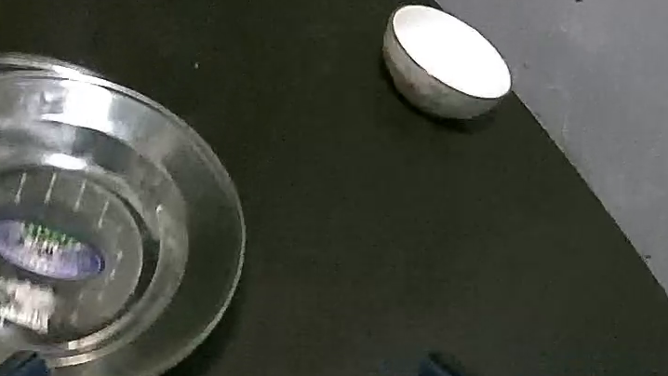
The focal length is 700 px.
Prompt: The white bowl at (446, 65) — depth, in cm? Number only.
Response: 42.4

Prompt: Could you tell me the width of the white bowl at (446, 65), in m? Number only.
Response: 0.084

